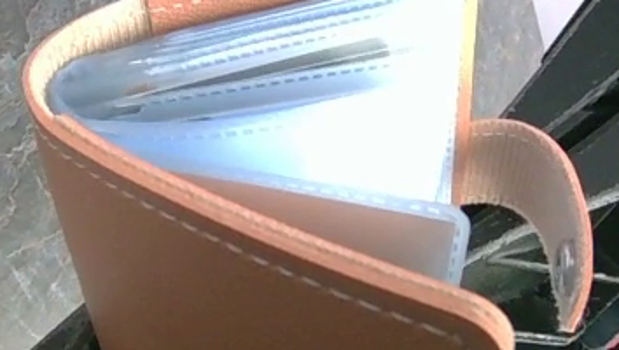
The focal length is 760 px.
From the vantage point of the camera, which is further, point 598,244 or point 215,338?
point 598,244

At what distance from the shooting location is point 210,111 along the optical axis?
105 mm

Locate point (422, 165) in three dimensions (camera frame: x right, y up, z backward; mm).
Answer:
(16, 1, -111)

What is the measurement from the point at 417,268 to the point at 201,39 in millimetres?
47

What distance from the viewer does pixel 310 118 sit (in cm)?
10.7

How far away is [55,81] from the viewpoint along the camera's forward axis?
3.89 inches

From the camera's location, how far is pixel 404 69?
0.118 m

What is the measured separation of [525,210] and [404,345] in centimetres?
8.3

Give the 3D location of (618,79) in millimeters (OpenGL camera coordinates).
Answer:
(74, 23, -187)

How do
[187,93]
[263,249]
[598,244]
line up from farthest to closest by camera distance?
[598,244]
[187,93]
[263,249]

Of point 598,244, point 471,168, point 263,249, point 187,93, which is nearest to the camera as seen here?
point 263,249

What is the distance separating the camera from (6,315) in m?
0.235

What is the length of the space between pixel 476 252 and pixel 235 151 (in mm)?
84

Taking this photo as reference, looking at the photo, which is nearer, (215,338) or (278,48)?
(215,338)

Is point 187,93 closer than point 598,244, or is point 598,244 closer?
point 187,93

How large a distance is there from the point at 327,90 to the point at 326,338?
43mm

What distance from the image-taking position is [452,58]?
0.123 metres

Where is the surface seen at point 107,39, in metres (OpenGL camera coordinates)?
(-0.029, 0.019, -0.108)

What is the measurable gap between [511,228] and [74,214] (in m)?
0.104

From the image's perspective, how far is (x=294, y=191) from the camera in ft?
0.288

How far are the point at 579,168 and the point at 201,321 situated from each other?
118 mm

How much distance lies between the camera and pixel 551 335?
207 millimetres

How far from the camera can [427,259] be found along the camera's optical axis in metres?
0.088
